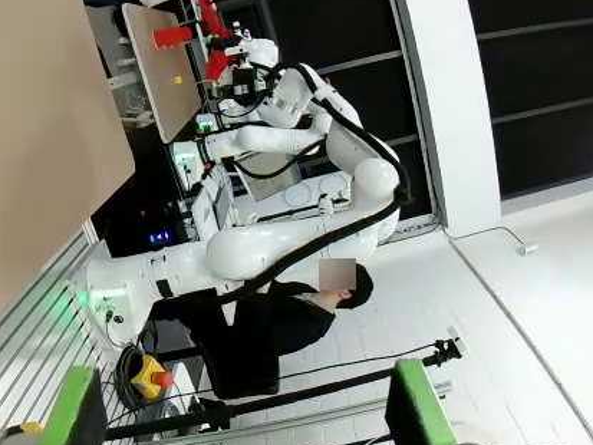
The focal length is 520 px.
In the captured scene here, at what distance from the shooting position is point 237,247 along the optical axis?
108.0 cm

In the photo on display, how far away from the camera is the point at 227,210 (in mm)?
2865

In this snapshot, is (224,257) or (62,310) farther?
(224,257)

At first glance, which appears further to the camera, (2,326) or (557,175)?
(557,175)

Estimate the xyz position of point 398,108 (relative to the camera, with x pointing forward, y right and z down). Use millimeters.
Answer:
(4481, 909, -1004)

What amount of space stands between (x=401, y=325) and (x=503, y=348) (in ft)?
2.648

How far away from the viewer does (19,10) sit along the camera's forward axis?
73.7cm

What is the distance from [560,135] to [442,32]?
154.1 cm

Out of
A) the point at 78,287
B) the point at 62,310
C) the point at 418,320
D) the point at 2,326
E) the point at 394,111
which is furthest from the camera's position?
the point at 394,111

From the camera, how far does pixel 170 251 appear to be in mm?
1103

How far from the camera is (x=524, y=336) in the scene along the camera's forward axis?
10.477 feet

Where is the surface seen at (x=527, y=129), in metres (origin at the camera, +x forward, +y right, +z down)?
(4.417, 2.127, -0.844)

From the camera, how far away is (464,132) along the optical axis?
433.4cm

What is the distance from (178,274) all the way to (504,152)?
4102mm

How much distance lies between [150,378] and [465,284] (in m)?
3.238

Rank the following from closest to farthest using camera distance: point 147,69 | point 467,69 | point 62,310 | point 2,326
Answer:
point 2,326 < point 62,310 < point 147,69 < point 467,69

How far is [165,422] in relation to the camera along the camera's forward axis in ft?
2.627

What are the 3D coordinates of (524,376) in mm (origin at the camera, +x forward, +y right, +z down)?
(2908, 1419, 934)

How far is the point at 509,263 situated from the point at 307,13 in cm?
262.7

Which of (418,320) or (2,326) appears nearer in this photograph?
(2,326)

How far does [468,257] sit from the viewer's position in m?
4.245

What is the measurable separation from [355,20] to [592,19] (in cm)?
224.0

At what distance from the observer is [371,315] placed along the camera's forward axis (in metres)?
3.946
